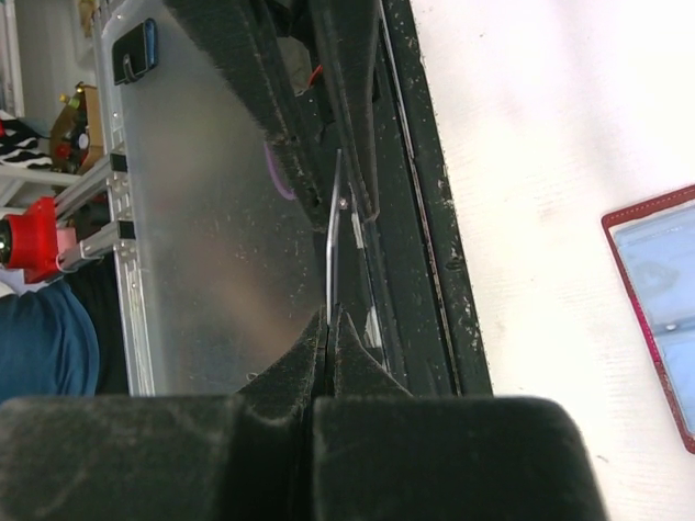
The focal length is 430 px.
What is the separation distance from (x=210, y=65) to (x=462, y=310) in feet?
1.533

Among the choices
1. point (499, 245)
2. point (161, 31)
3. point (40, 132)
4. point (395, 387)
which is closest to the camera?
point (395, 387)

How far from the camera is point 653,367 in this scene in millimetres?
276

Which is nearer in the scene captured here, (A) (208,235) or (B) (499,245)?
(B) (499,245)

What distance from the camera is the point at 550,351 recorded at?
1.035ft

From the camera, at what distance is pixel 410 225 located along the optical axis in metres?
0.392

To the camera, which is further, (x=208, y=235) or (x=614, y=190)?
(x=208, y=235)

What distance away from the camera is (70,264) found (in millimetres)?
825

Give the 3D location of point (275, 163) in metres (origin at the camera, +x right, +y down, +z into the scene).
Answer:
(-0.083, -0.111, 0.495)

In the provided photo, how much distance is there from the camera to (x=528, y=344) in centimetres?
32.5

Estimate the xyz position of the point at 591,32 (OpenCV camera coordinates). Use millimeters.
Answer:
(171, -160, 298)

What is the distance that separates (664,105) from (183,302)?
58.1 centimetres

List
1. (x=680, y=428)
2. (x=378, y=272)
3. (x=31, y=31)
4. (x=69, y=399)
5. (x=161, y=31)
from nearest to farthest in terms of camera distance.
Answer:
(x=69, y=399) < (x=680, y=428) < (x=378, y=272) < (x=161, y=31) < (x=31, y=31)

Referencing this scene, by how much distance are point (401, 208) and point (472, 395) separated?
0.173 metres

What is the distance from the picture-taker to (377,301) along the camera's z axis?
1.349ft

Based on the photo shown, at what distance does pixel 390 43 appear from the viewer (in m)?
0.403

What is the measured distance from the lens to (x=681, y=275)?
26.0 centimetres

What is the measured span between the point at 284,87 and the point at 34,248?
0.951 metres

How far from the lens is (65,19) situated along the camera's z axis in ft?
7.352

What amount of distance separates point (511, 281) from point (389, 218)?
0.413ft

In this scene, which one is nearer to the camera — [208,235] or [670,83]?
[670,83]

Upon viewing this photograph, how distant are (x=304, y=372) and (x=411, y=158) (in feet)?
1.078

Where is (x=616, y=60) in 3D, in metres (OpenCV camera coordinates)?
(0.183, -0.136, 0.289)
